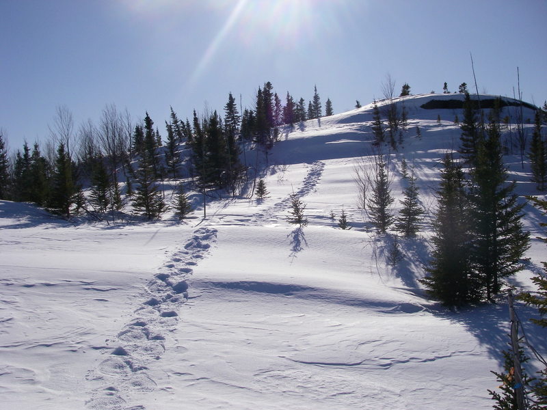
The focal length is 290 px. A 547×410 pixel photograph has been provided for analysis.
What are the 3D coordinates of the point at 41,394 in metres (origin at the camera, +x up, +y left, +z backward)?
(-2.18, 2.67, -3.39)

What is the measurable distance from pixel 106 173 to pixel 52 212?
3.74 metres

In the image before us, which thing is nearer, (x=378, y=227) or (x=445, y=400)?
(x=445, y=400)

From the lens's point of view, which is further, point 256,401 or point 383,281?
point 383,281

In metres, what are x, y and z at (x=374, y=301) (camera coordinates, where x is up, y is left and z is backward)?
(-2.02, -2.12, -6.20)

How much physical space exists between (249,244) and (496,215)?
22.6 feet

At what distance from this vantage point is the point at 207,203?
2450 centimetres

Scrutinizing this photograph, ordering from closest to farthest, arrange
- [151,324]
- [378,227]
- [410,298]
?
[151,324], [410,298], [378,227]

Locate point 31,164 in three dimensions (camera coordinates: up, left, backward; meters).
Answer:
(4.86, 28.85, -35.19)

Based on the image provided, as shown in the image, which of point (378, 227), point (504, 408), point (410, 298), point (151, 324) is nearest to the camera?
point (504, 408)

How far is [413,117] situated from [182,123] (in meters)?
47.2

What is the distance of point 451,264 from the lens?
6805 millimetres

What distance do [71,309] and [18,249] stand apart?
15.9 feet

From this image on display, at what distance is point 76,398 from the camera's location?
11.1ft

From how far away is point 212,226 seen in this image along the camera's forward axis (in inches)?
455

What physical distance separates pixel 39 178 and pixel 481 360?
24.7 m

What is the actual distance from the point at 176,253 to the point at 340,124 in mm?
49897

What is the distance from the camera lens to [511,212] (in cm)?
714

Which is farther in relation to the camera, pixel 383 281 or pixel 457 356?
pixel 383 281

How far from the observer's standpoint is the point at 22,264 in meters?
6.95

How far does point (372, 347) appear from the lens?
4.39 m

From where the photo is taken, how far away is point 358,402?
133 inches

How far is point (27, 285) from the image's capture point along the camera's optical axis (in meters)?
5.97
